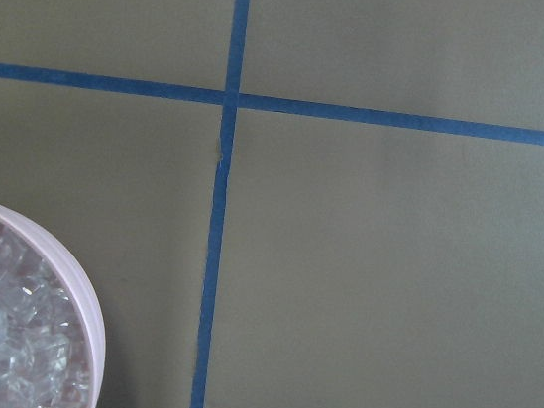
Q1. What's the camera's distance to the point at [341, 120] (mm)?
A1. 331 millimeters.

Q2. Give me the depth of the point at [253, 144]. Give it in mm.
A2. 332 millimeters.

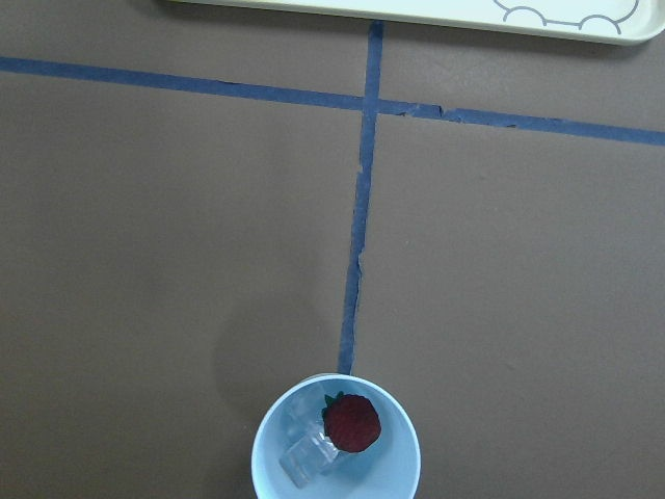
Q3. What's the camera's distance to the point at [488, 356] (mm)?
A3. 311 millimeters.

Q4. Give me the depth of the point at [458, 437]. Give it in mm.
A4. 305 millimeters.

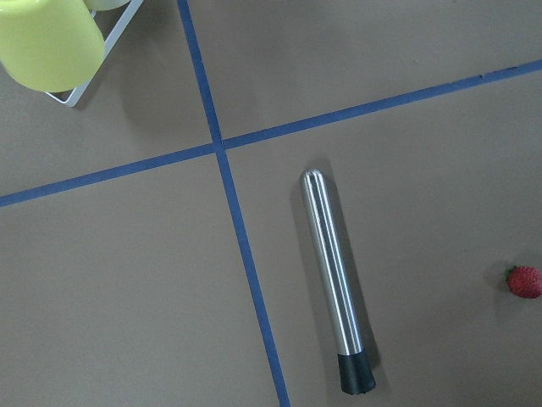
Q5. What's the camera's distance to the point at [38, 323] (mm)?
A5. 379 millimeters.

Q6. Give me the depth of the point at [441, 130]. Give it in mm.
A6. 384 millimeters.

